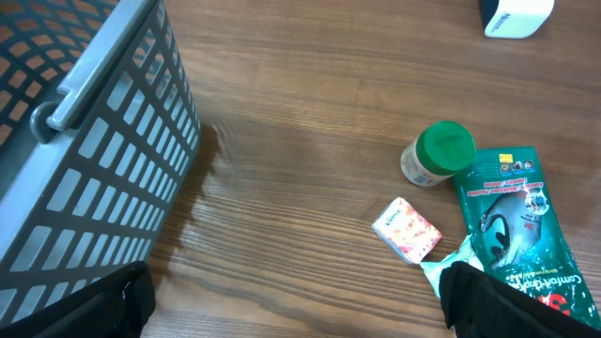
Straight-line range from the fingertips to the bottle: 0.323m.
